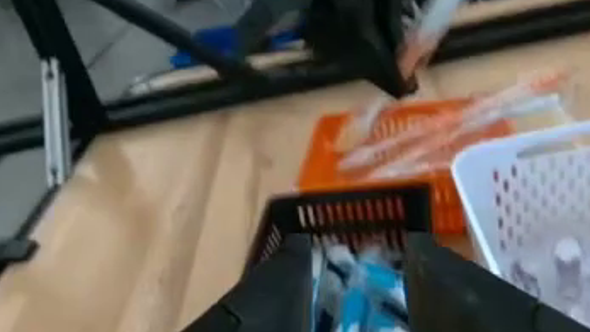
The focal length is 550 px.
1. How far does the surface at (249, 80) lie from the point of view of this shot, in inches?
26.1 inches
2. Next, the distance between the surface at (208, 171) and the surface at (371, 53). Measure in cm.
24.5 centimeters
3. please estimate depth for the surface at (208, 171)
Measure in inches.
21.9 inches
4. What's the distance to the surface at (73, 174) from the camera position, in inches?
24.5 inches
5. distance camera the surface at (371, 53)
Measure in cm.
37.1 centimeters
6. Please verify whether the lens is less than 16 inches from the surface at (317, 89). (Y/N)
N
